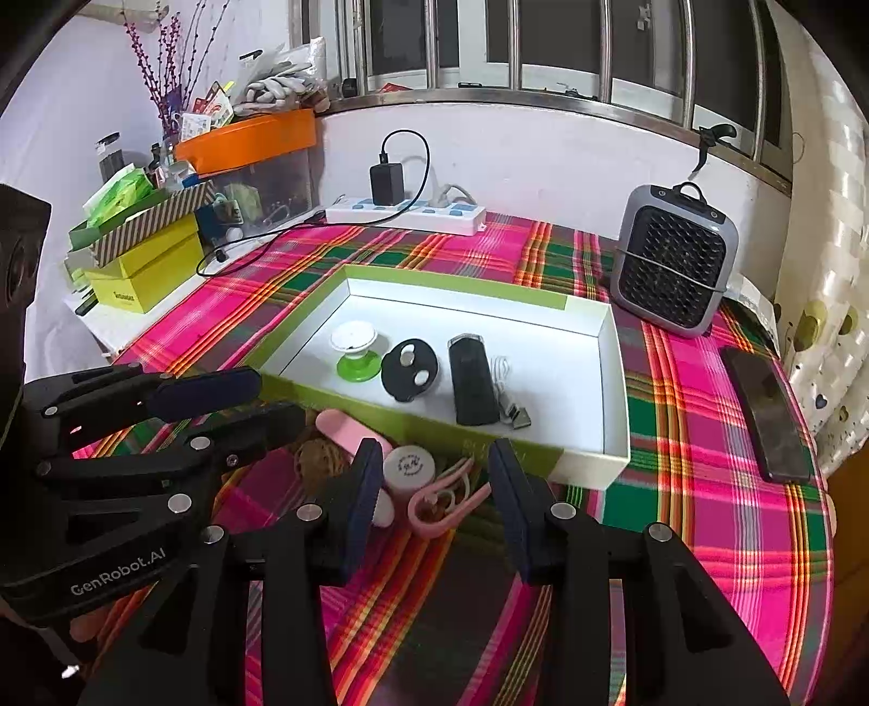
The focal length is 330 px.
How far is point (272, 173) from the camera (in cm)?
47.1
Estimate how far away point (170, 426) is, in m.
0.204
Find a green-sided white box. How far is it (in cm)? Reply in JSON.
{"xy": [612, 380], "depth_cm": 20.3}
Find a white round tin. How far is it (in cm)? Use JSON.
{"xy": [409, 466], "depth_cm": 16.6}
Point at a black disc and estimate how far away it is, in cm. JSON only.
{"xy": [409, 369], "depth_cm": 21.9}
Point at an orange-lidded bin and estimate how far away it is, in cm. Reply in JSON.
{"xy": [250, 157], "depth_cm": 39.7}
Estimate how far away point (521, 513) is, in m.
0.079
